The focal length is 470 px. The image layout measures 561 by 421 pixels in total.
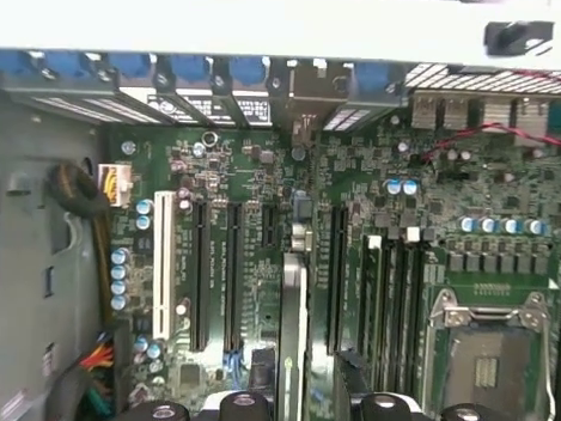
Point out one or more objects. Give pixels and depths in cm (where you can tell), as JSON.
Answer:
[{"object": "motherboard", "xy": [380, 237], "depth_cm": 27.0}, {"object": "gpu", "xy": [292, 342]}]

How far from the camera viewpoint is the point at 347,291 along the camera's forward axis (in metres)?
0.283

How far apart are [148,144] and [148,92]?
105 mm

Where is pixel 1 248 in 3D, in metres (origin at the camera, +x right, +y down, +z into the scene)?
(-0.110, 0.015, 0.185)

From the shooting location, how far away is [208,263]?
11.03 inches

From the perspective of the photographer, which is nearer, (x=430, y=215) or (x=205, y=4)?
(x=205, y=4)

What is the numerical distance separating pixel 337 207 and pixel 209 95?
0.123 metres

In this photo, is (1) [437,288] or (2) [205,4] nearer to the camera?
(2) [205,4]

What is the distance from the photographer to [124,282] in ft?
0.921

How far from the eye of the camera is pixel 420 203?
0.920 ft

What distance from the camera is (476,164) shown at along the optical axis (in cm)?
27.8

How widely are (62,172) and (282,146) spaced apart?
12.1 cm

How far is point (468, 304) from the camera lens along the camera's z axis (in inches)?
11.14

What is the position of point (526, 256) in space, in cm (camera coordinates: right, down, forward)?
(14.7, 2.7, 27.8)

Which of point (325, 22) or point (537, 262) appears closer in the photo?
point (325, 22)

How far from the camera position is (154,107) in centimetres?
21.1

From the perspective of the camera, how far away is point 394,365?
0.286 metres

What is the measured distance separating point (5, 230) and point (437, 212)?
224mm
